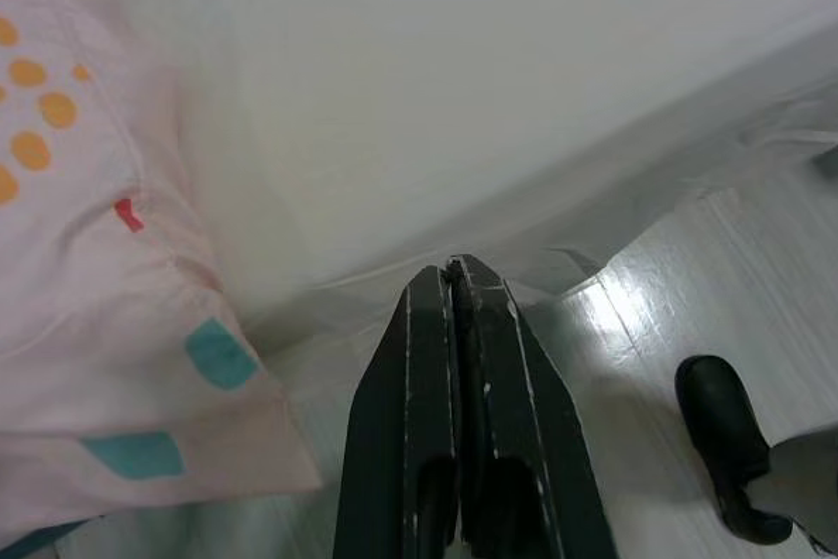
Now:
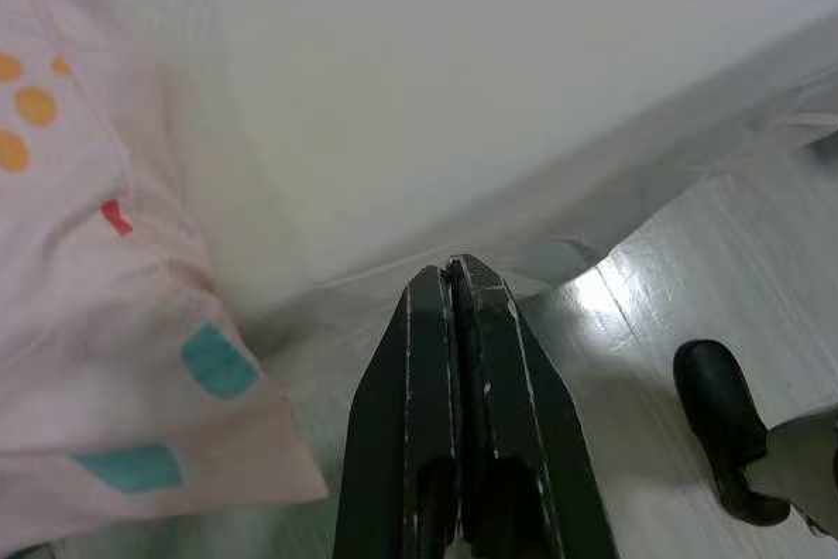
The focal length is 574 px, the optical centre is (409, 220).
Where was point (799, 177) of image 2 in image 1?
[803, 195]
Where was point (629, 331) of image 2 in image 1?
[632, 345]
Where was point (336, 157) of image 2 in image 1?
[338, 163]
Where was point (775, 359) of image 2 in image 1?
[778, 376]
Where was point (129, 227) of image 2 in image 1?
[140, 225]
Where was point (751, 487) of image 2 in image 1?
[753, 505]
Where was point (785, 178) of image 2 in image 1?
[789, 196]
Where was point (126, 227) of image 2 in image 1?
[137, 225]
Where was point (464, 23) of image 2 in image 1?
[463, 37]
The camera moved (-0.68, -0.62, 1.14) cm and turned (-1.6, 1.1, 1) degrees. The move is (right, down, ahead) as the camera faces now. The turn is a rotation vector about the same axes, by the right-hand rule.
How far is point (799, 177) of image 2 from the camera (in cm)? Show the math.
Match in image 1: (803, 195)
Lens distortion: small
Corrected for the turn = (803, 195) rotated by (1.6, -1.1, -1) degrees = (787, 173)
Parallax in x = 787 - 799 = -12 px
Pixels from centre = 787 - 409 = 378 px
Depth = (focal length * move right - pixels from centre * move ahead) / parallax = (574 * (-0.68) - 378 * 1.14) / (-12) = (-390.32 - 430.92) / (-12) = -821.24 / (-12) = 68.4 cm
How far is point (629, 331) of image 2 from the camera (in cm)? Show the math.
Match in image 1: (632, 345)
Lens distortion: small
Corrected for the turn = (632, 345) rotated by (1.6, -1.1, -1) degrees = (620, 324)
Parallax in x = 620 - 629 = -9 px, too small to triangulate
Depth by eye: about 66.7 cm
